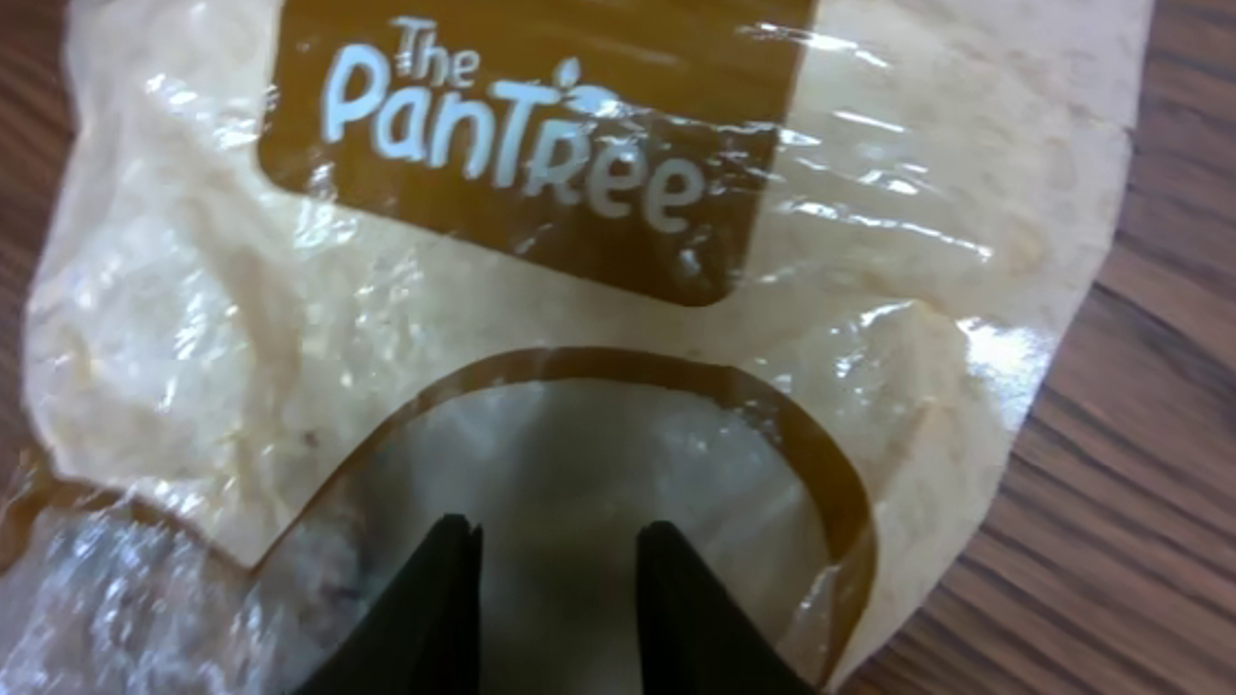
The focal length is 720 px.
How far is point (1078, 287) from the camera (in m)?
0.095
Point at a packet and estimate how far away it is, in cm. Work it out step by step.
Location: (588, 210)
Opposite edges: (32, 297), (1080, 297)
Apparent size = 1080 - 32 = 1048 px
Actual size ≈ 14.3 cm
Distance from the camera = focal length × actual size / apparent size = 720 × 14.3 / 1048 = 9.8 cm
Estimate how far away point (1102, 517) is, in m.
0.096
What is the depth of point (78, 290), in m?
0.096
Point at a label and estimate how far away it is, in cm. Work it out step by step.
Location: (537, 62)
Opposite edges: (286, 10), (776, 144)
Apparent size = √((776 - 286)² + (144 - 10)²) = 508 px
Actual size ≈ 7.0 cm
Distance from the camera = focal length × actual size / apparent size = 720 × 7.0 / 508 = 9.9 cm
